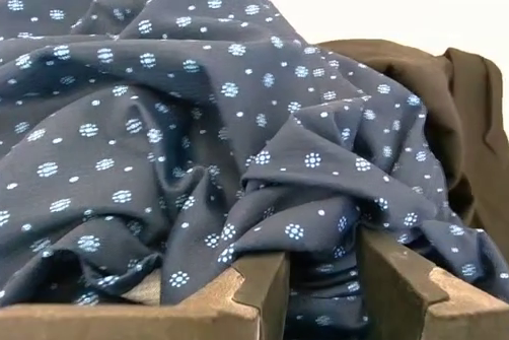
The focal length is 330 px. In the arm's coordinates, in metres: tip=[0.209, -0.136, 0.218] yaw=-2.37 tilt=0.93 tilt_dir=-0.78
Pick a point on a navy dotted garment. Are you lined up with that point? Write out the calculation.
Navy dotted garment: pixel (320, 244)
Spot straight below the gripper: (319, 240)
Error right in the image ≈ -0.001 m
Error up in the image ≈ -0.009 m
Image right, in the arm's axes = (cos(yaw), sin(yaw)) = (cos(-2.37), sin(-2.37)) = (-0.717, -0.697)
Image up, in the arm's axes = (-sin(yaw), cos(yaw)) = (0.697, -0.717)
Move = error right × image right + error up × image up = -0.001 × (-0.717, -0.697) + (-0.009) × (0.697, -0.717) = (-0.006, 0.007) m
Target = tip + move = (0.209, -0.136) + (-0.006, 0.007) = (0.203, -0.129) m
Length of the move = √((-0.006)² + 0.007²) = 0.009 m
Lined up (within 0.02 m)? 0.009 < 0.02, so yes
